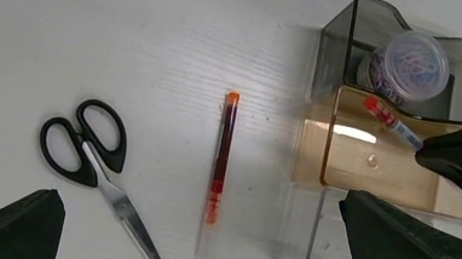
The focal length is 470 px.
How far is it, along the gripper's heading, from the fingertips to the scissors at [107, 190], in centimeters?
About 12.7 centimeters along the axis.
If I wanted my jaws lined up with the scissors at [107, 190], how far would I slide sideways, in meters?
Maybe 0.083 meters to the left.
